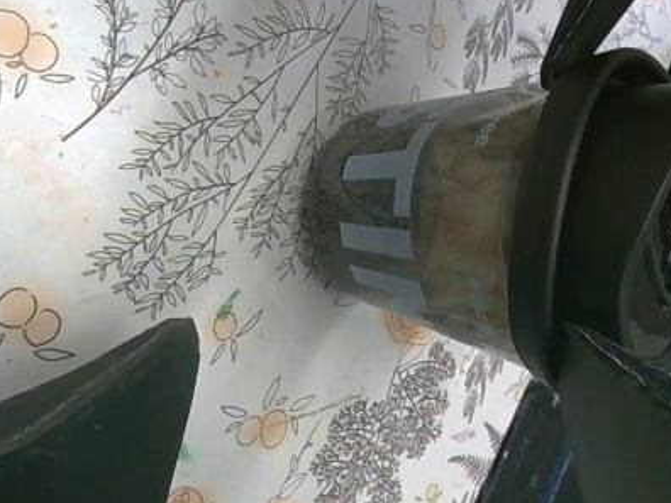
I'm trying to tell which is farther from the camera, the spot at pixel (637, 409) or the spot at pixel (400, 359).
The spot at pixel (400, 359)
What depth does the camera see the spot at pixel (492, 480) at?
326 mm
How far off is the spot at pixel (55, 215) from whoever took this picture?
160 mm
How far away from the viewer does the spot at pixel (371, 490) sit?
256 mm
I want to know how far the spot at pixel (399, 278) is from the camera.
179 mm
